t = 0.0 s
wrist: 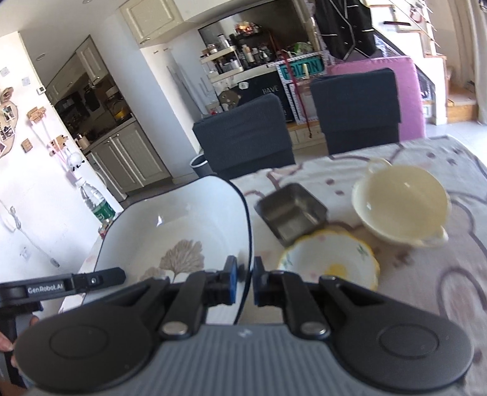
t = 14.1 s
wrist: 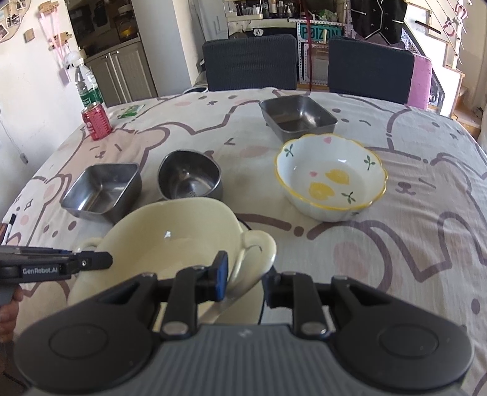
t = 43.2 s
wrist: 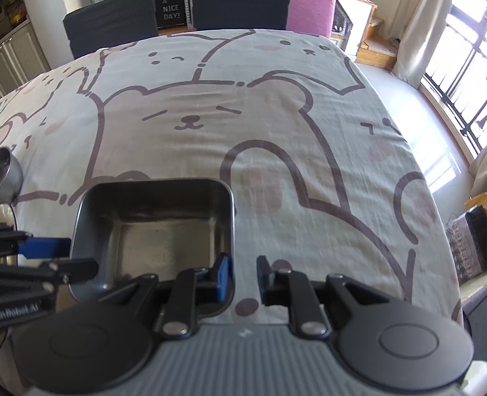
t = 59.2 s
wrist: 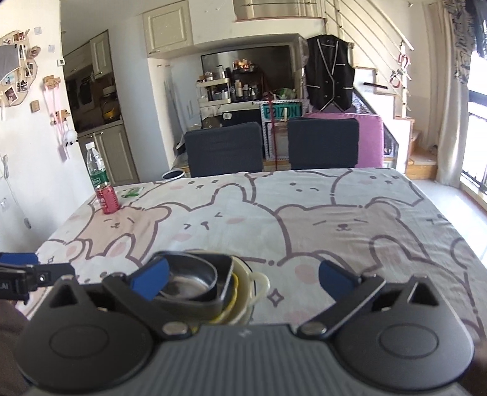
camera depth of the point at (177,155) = 8.6 feet
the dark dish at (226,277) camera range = 1.0 feet
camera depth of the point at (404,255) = 1.2 feet
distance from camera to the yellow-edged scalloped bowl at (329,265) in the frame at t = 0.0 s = 1.2 feet
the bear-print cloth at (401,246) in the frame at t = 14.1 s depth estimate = 0.8 feet
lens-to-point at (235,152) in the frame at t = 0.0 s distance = 3.4 feet
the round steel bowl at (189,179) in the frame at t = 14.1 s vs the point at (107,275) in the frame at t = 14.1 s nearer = The point at (107,275) in the frame at t = 14.1 s
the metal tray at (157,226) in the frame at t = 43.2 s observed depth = 0.7 feet
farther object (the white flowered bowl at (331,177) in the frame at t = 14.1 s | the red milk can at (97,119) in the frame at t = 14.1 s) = The red milk can
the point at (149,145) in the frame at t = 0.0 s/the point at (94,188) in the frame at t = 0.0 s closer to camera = The point at (94,188) in the frame at t = 0.0 s
